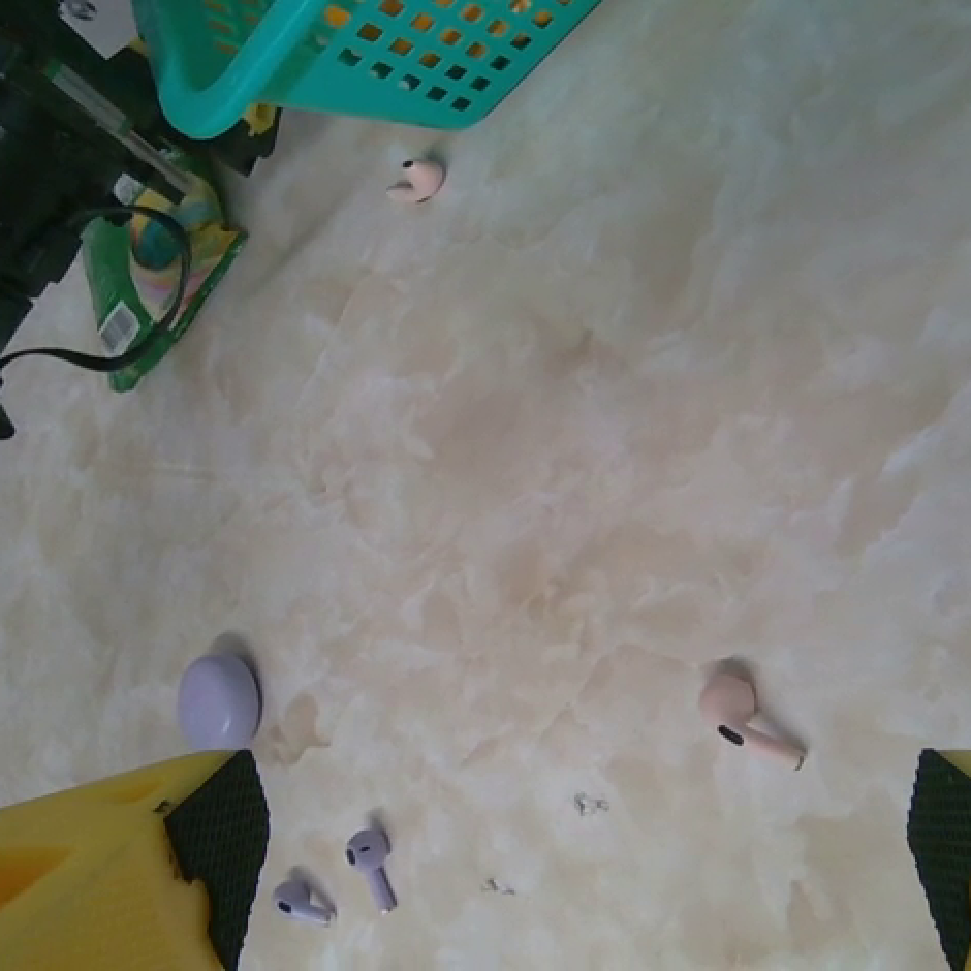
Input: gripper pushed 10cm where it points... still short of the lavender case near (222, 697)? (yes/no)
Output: Yes.
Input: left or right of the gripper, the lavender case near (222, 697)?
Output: left
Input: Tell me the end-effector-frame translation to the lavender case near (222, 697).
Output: Left: 16.6cm, then down: 17.6cm, then forward: 22.2cm.
